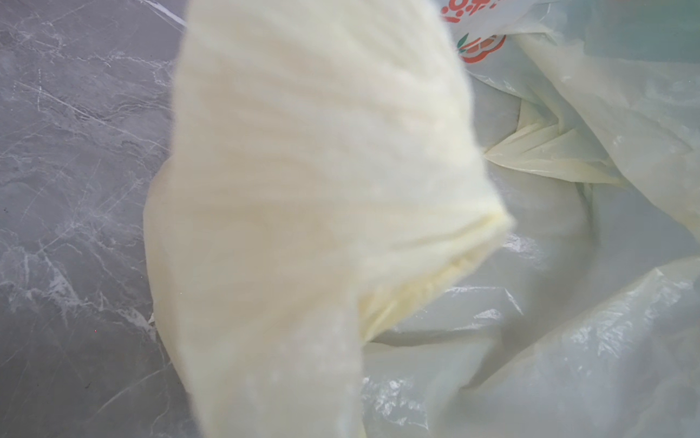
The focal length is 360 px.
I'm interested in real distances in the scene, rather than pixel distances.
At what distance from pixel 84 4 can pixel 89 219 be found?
205 mm

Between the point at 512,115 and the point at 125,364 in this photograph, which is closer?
the point at 125,364

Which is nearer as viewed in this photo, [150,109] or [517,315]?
[517,315]

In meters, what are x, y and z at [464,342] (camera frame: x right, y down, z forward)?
(0.071, 0.072, 0.241)

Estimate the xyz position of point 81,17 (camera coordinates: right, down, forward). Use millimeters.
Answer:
(-246, -172, 307)

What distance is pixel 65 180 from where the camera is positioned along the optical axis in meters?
0.258

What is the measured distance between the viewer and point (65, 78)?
0.938 ft

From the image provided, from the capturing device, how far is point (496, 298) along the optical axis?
0.839ft

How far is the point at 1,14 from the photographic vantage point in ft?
0.978

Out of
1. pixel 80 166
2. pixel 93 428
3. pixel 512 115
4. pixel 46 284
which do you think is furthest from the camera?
pixel 512 115

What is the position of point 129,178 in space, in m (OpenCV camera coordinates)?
(-0.170, -0.029, 0.266)

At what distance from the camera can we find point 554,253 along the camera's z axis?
11.10 inches

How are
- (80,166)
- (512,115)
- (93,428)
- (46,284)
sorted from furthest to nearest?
(512,115)
(80,166)
(46,284)
(93,428)

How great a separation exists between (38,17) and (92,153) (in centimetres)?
15.1

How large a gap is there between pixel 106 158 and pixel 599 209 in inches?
14.90

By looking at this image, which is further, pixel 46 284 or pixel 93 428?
pixel 46 284

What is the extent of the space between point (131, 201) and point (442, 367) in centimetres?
24.2

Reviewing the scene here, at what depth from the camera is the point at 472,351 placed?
0.239 m

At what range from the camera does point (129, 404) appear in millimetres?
221

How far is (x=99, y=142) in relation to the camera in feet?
0.891

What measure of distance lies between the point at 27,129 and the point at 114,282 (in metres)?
0.145

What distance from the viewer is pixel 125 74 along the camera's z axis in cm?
29.4

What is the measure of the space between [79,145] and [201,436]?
0.221 metres
